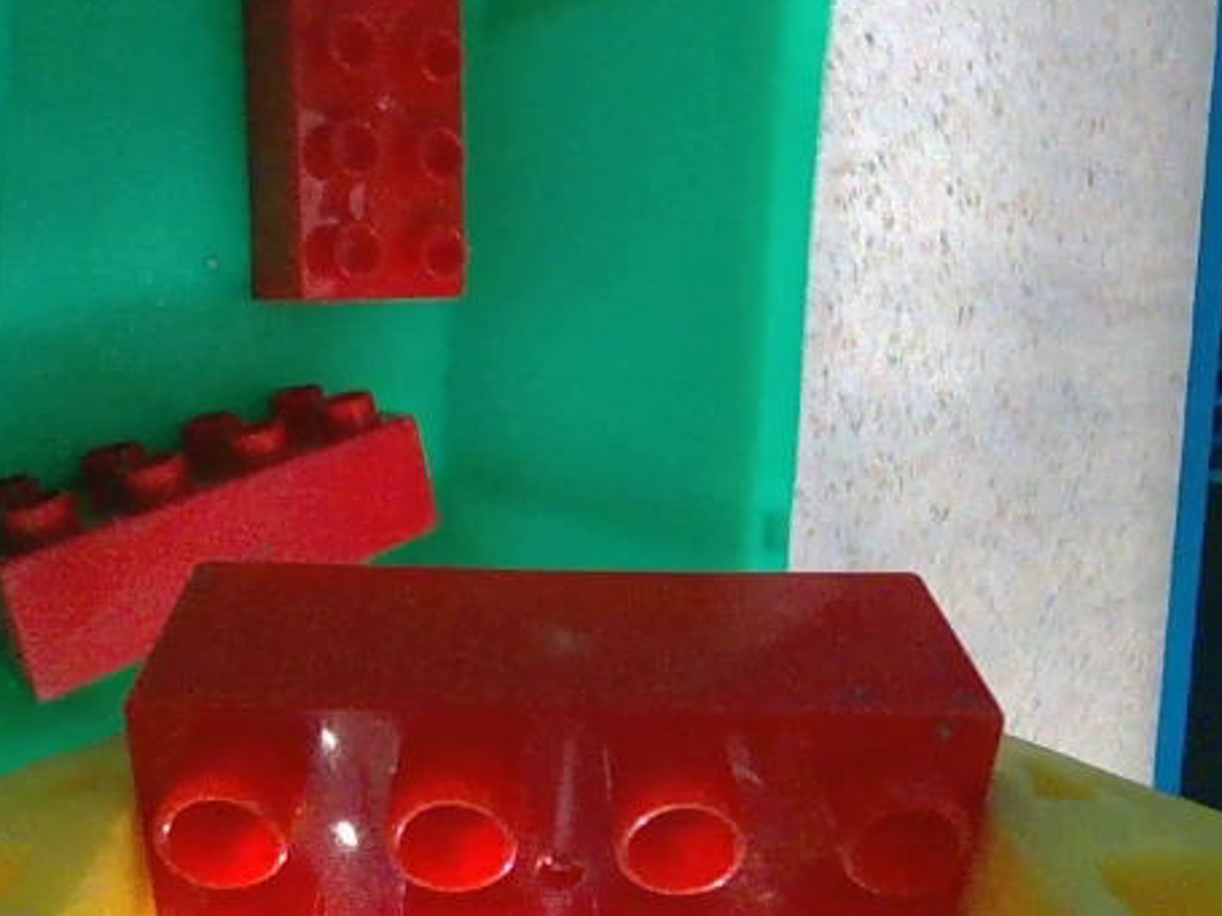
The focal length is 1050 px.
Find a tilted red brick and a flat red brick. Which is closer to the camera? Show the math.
Tilted red brick: pixel (208, 535), depth ≈ 14.4 cm
Flat red brick: pixel (355, 95), depth ≈ 16.7 cm
Depths: 14.4 < 16.7
Closer to the camera: tilted red brick
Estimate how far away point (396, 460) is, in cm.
16.3
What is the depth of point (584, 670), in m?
0.074
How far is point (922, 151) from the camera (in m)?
0.313
